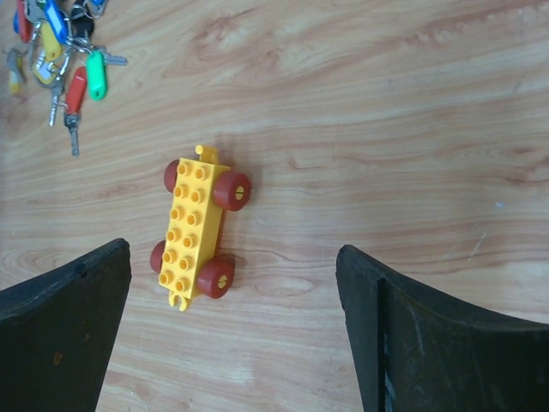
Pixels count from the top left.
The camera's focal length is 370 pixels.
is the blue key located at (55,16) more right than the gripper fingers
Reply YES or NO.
NO
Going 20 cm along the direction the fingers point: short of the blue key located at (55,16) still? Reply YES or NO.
YES
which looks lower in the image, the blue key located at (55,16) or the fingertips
the fingertips
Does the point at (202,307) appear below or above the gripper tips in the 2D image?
below
